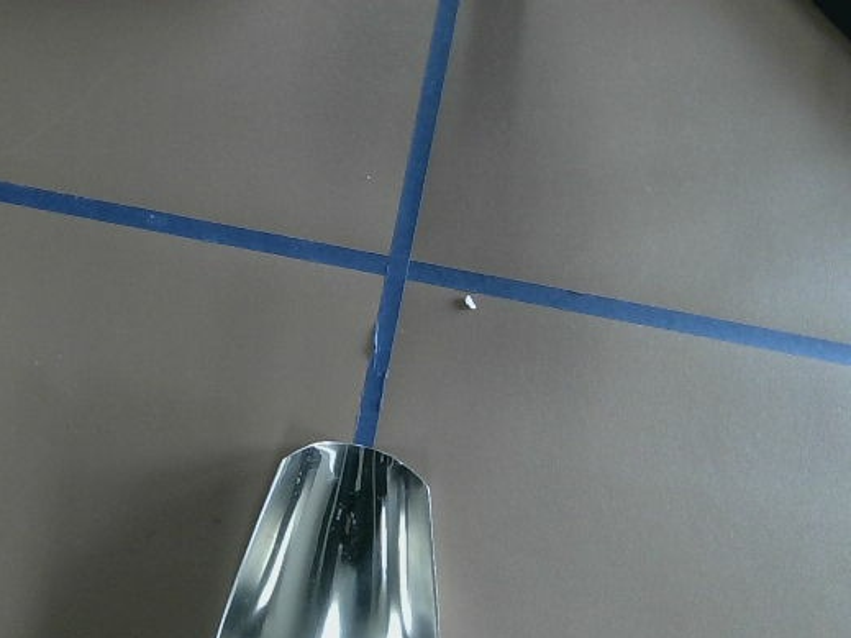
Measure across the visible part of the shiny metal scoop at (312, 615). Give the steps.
Actual span ≈ 9.7 cm
Endpoints: (223, 615), (436, 615)
Apparent span = 436 - 223 = 213 px
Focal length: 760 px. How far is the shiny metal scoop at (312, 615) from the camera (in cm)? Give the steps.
Distance from the camera = focal length * actual span / apparent span = 760 * 9.7 / 213 = 34.6 cm
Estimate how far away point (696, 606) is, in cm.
36.7
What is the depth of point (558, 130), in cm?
37.7
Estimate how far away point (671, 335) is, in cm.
37.3
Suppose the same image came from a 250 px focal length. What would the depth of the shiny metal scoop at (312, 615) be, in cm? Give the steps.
Distance from the camera = focal length * actual span / apparent span = 250 * 9.7 / 213 = 11.4 cm
